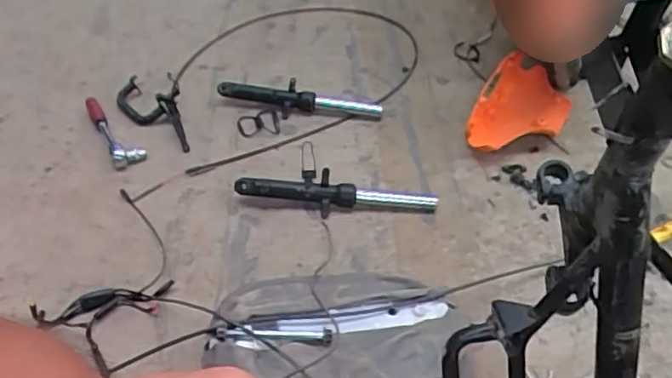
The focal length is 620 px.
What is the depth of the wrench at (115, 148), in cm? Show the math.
Edge pixels: (90, 96), (125, 168)
Physical span across the line of sight ≈ 14.9 cm
Span in the image = √((125 − 90)² + (168 − 96)²) = 80 px
Depth = focal length × physical span ÷ span in the image = 620 × 14.9 ÷ 80 = 115.5 cm
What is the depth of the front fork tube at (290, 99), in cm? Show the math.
Edge pixels: (219, 82), (382, 114)
Physical span across the line of sight ≈ 31.0 cm
Span in the image = √((382 − 219)² + (114 − 82)²) = 166 px
Depth = focal length × physical span ÷ span in the image = 620 × 31.0 ÷ 166 = 115.8 cm
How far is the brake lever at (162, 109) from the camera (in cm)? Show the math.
Edge pixels: (116, 101), (188, 145)
Physical span across the line of sight ≈ 15.9 cm
Span in the image = √((188 − 116)² + (145 − 101)²) = 84 px
Depth = focal length × physical span ÷ span in the image = 620 × 15.9 ÷ 84 = 117.4 cm
